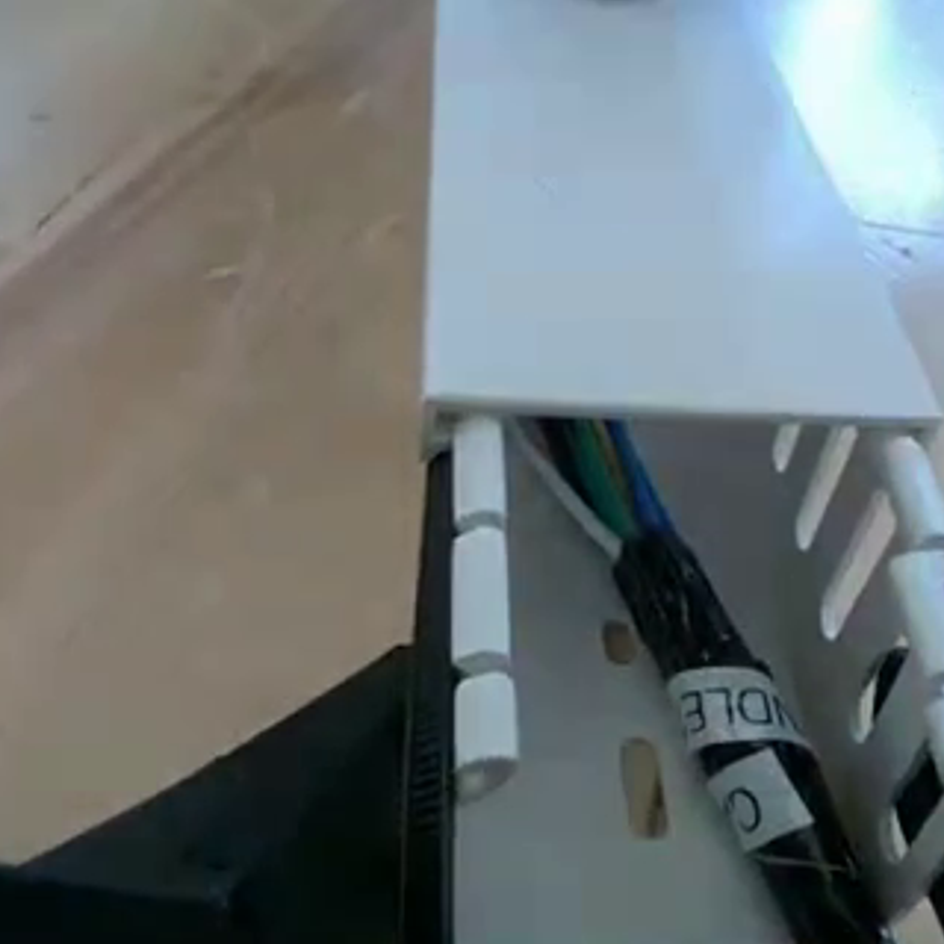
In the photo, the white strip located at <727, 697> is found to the right of the gripper.
